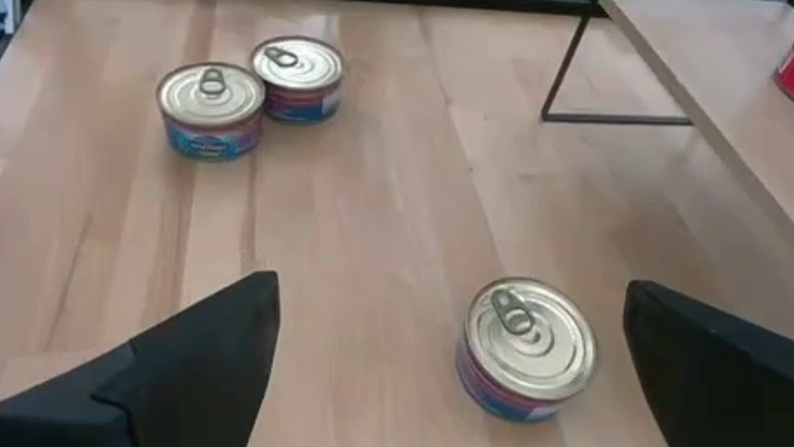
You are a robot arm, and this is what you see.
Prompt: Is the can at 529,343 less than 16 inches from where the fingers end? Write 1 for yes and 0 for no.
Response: 1

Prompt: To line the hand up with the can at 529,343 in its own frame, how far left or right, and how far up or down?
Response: right by 66 millimeters, down by 149 millimeters

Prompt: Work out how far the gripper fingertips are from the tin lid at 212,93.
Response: 409 millimeters

